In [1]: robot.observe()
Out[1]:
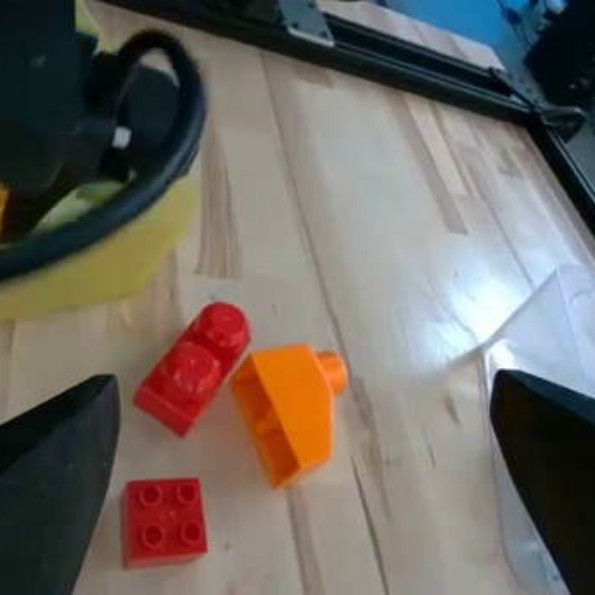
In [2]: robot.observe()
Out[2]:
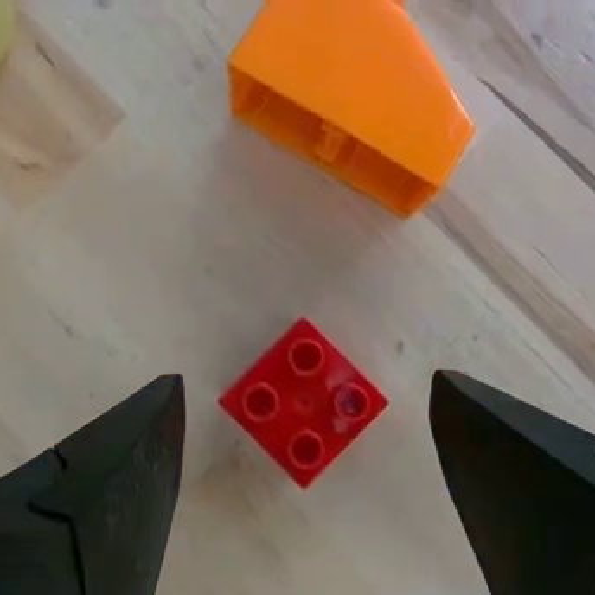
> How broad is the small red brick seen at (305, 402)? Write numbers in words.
thirty-two millimetres
